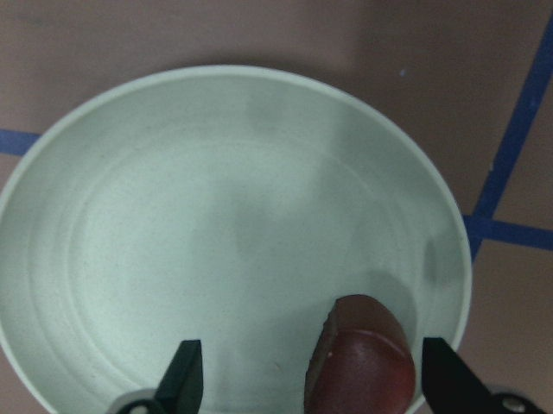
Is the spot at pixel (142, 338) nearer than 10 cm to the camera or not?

No

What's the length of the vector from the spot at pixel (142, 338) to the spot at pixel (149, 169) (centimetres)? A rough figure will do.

9

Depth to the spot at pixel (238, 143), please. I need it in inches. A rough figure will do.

6

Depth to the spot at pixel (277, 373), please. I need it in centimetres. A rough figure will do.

21

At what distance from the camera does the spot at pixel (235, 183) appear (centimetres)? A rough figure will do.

17

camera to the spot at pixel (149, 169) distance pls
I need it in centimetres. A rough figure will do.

17

